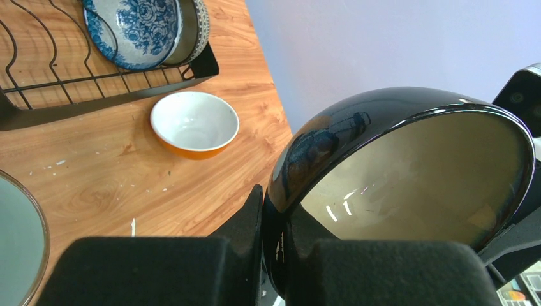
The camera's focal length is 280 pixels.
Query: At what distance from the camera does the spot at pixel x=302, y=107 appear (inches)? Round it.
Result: Looks like 32 inches.
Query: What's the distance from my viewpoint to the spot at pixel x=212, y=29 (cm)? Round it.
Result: The spot at pixel x=212, y=29 sits about 57 centimeters away.
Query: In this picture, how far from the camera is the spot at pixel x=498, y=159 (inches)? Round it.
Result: It's roughly 5 inches from the lens.
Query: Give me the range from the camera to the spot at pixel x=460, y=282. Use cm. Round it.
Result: Around 3 centimeters.
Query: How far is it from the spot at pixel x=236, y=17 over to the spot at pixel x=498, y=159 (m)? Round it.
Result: Estimated: 0.68 meters.
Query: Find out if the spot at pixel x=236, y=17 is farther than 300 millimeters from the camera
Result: Yep.
